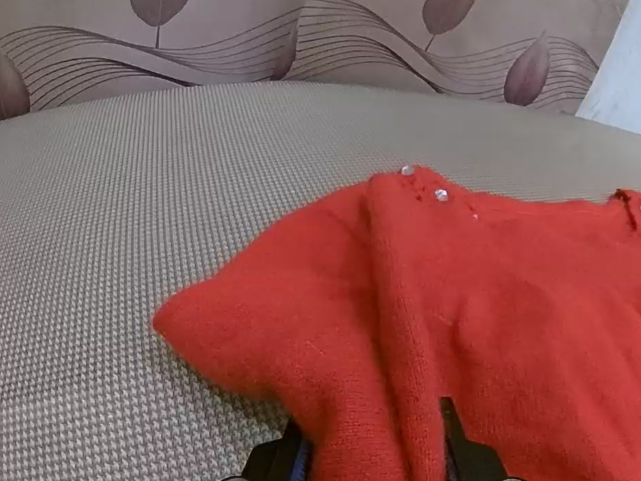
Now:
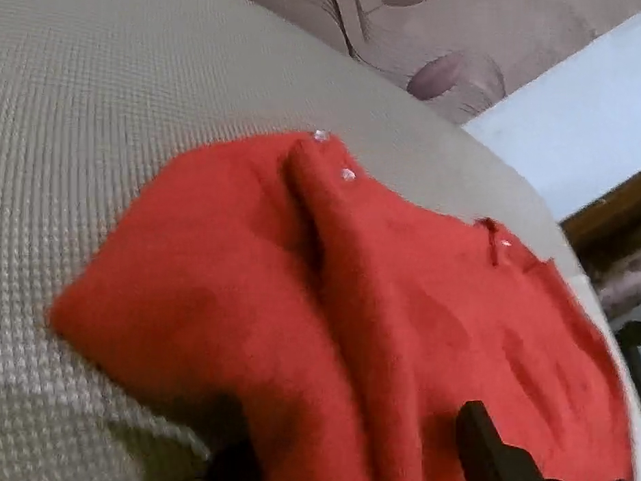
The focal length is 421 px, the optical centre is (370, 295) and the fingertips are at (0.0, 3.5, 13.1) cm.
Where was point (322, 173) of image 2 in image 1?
[382, 205]
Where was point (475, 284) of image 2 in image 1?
[602, 257]
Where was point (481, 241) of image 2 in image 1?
[616, 215]
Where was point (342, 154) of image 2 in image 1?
[433, 179]
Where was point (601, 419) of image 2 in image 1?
out of view
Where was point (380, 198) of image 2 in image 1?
[477, 207]
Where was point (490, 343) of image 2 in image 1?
[627, 311]
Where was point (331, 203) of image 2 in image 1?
[380, 230]
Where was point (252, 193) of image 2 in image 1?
[327, 237]
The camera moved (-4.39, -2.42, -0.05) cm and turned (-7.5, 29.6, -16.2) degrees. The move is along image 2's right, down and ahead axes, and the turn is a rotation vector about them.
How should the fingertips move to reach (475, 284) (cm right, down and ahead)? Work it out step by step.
Same point in image 1: (602, 257)
Lens distortion: too large to triangulate
Depth ≈ 24.2 cm
Right of the camera = (x - centre x) * depth / focal length = (475 - 370) * 24.2 / 421 = 6.0 cm
Down from the camera = (y - centre y) * depth / focal length = (284 - 295) * 24.2 / 421 = -0.6 cm
Offset = (right, down, depth) - fingertips = (6.0, -0.6, 24.2) - (0.0, 3.5, 13.1) = (6.0, -4.1, 11.1) cm
Between the fingers? no
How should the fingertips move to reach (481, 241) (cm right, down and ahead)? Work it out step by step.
Same point in image 1: (616, 215)
Lens distortion: too large to triangulate
Depth ≈ 31.2 cm
Right of the camera ≈ 8.5 cm
Down from the camera ≈ -4.1 cm
Offset = (right, down, depth) - fingertips = (8.5, -4.1, 31.2) - (0.0, 3.5, 13.1) = (8.5, -7.6, 18.1) cm
Between the fingers? no
